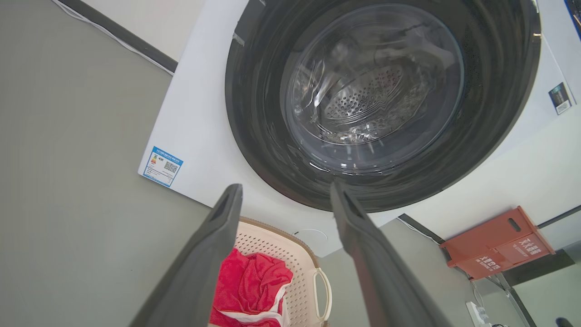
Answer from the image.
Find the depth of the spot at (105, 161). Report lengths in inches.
Around 21.2 inches.

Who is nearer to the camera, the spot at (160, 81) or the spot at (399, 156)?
The spot at (399, 156).

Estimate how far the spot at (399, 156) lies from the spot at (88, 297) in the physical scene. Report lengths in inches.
Around 25.0 inches.

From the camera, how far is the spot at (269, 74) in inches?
Around 14.2 inches.

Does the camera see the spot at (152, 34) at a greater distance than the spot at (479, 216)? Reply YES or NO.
NO.

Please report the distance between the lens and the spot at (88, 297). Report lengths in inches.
Around 14.5 inches.

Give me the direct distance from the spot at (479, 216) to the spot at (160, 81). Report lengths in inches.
Around 69.1 inches.

